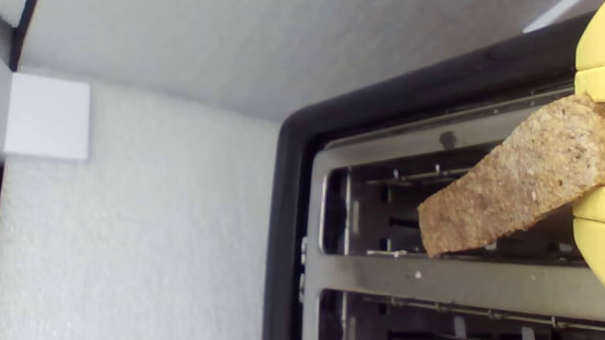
In this photo, of the spot at pixel <258, 99> and the spot at pixel <201, 239>, the more distant one is the spot at pixel <258, 99>.
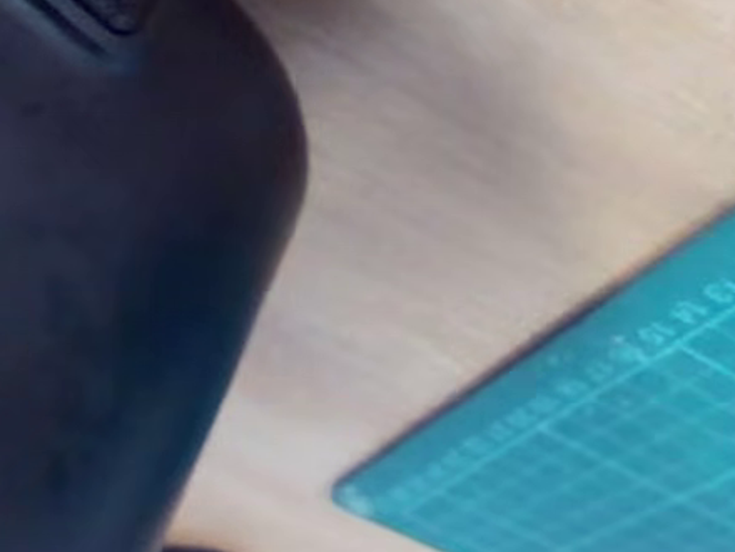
In this photo, of the spot at pixel <426, 111> and the spot at pixel <299, 350>, the more distant one is the spot at pixel <299, 350>.
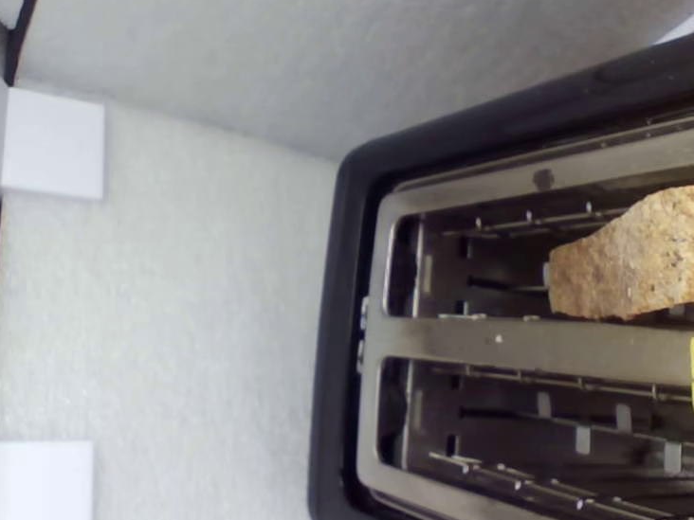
In this photo, of the spot at pixel <76, 494> and the spot at pixel <144, 14>, the more distant one is the spot at pixel <144, 14>.
